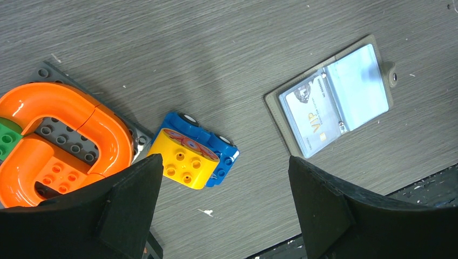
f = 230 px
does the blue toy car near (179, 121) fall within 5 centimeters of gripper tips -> no
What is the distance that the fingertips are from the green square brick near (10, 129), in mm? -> 208 millimeters
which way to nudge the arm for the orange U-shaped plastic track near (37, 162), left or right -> left
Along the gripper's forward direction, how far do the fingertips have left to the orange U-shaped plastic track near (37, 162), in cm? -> 4.0 centimeters
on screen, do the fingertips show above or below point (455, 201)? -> above
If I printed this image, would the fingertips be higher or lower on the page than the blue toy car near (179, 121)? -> lower
